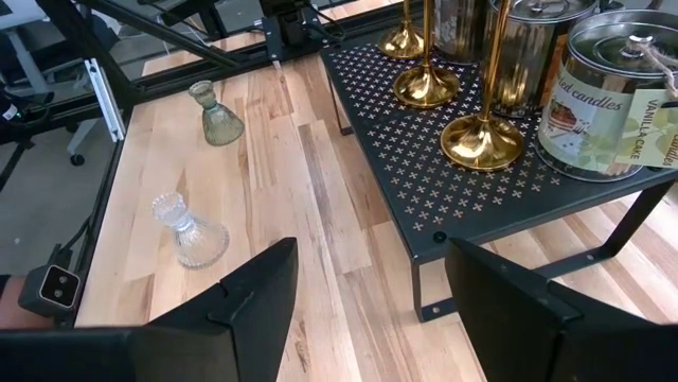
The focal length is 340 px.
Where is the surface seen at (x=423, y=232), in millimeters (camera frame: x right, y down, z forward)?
(57, 29, 251)

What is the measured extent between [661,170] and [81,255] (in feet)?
2.120

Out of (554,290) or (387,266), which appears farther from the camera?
(387,266)

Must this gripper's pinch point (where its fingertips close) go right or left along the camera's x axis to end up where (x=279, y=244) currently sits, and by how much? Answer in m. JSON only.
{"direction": "left", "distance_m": 0.030}

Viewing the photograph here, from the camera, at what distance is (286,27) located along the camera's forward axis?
671mm

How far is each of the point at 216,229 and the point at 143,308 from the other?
122 millimetres

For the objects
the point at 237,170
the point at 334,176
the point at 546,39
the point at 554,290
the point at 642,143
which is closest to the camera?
the point at 554,290

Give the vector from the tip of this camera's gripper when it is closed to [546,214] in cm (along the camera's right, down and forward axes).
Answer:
(13.4, -0.3, 13.6)

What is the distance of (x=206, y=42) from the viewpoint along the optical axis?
0.698 m

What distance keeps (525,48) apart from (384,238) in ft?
0.789

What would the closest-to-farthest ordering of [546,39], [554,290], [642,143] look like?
[554,290]
[642,143]
[546,39]

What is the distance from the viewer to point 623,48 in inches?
8.39

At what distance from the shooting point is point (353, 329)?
0.351 metres

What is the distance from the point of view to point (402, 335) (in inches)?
13.32

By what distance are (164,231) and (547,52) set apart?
488 mm

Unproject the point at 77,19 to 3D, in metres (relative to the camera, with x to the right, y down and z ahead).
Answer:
(-0.463, -0.299, 0.587)

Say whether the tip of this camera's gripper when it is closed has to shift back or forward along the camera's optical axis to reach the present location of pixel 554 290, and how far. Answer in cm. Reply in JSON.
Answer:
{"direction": "back", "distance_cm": 4.0}

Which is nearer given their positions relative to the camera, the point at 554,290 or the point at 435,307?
the point at 554,290

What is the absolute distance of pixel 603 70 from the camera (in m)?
0.200

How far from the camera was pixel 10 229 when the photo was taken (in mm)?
556

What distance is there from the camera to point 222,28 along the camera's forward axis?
0.893 metres

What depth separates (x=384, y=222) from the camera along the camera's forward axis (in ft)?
1.393

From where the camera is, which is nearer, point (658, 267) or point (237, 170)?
point (658, 267)

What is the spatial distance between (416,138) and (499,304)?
250mm

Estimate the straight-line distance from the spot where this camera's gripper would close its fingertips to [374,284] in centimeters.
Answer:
28.0

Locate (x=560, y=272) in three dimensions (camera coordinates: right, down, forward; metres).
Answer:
(0.222, 0.082, 0.351)
